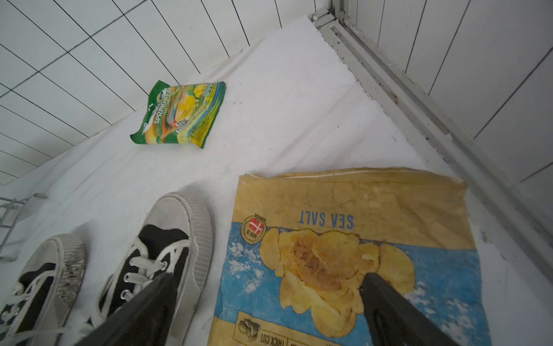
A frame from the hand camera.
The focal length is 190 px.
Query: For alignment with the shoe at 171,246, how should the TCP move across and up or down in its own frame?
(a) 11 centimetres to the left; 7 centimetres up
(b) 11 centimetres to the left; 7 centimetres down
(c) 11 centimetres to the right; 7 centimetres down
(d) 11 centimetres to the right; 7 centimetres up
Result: (b)
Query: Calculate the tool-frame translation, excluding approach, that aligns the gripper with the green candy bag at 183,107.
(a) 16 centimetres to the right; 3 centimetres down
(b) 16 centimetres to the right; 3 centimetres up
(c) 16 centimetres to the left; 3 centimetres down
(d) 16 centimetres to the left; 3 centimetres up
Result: (d)
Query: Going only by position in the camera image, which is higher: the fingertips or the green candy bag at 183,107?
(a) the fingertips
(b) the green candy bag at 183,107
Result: (b)
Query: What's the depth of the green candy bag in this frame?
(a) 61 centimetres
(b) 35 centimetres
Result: (b)
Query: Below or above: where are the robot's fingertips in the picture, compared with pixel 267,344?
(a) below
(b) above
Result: (b)
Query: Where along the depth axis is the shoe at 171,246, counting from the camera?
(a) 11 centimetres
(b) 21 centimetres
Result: (b)
